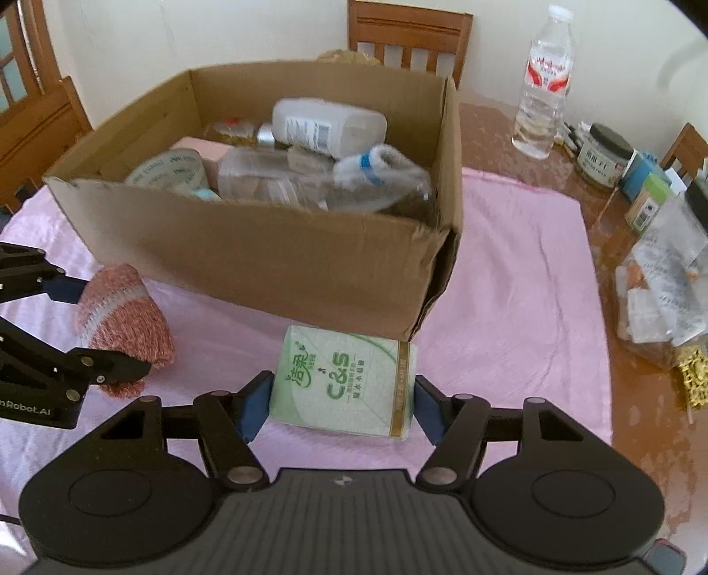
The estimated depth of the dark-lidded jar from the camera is 29.0 centimeters.
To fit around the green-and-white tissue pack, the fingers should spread 5.3 centimeters.
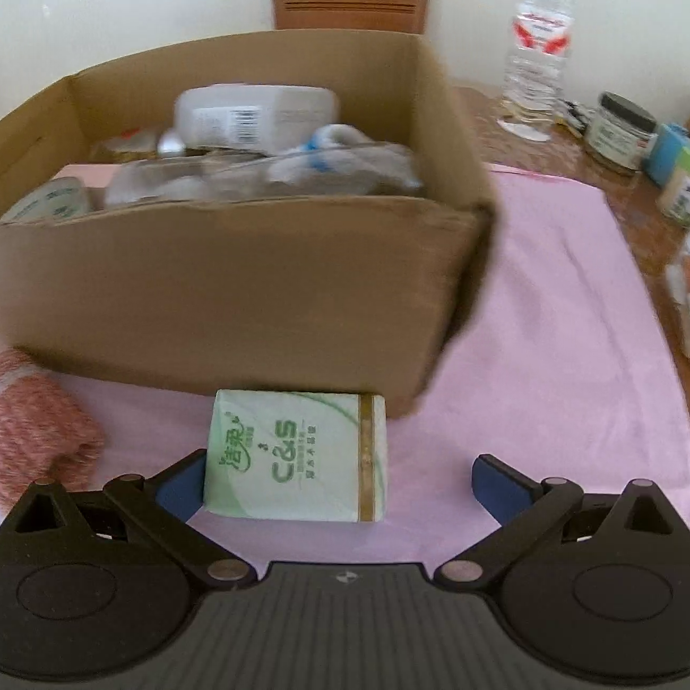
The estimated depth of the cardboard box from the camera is 9.9 centimeters.
